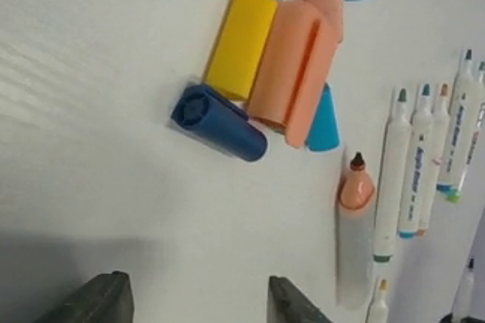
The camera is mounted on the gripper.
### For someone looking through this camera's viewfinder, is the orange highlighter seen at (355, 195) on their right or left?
Right.

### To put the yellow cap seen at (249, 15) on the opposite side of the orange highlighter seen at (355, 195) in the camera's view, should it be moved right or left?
Right.

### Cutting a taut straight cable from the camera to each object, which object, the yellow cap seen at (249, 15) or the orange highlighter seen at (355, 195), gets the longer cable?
The orange highlighter.

